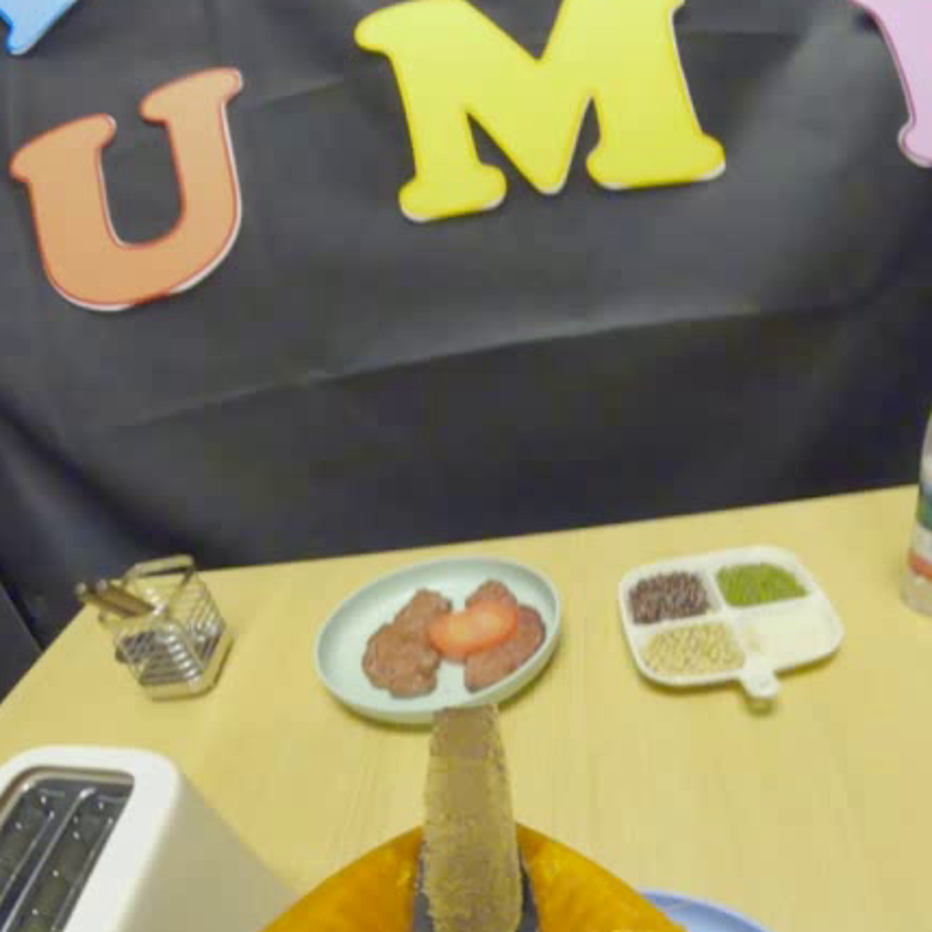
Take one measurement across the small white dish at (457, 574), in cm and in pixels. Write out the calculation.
Real size ≈ 20.5 cm
Opposite edges: (317, 674), (559, 603)
Size in the image = √((559 - 317)² + (674 - 603)²) = 252 px
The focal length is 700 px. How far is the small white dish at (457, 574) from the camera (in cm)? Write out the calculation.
Distance from the camera = focal length × real size / size in the image = 700 × 20.5 / 252 = 56.9 cm
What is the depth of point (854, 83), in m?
0.537
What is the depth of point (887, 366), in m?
0.712
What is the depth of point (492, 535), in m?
0.832
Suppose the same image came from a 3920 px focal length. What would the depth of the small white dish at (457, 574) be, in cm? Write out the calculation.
Distance from the camera = focal length × real size / size in the image = 3920 × 20.5 / 252 = 318.9 cm
